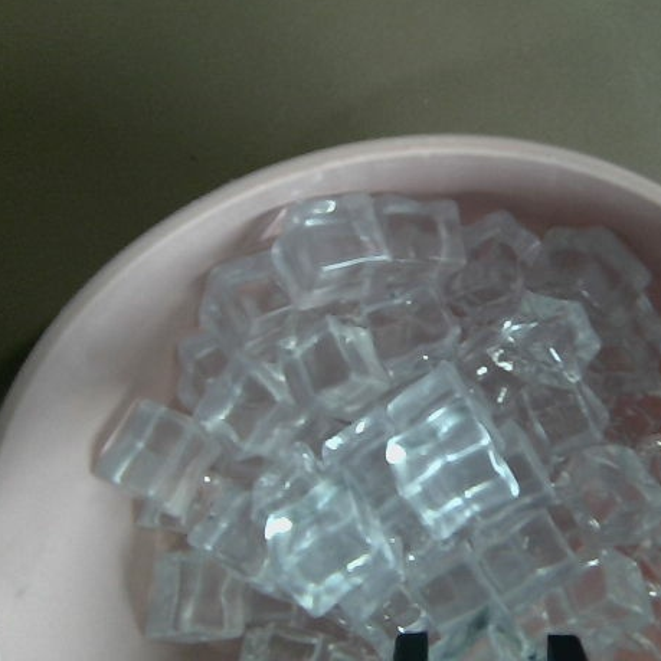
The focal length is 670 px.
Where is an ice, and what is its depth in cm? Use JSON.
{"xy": [196, 596], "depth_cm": 19.5}
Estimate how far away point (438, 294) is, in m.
0.183
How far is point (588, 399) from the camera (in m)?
0.193
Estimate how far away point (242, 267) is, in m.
0.173
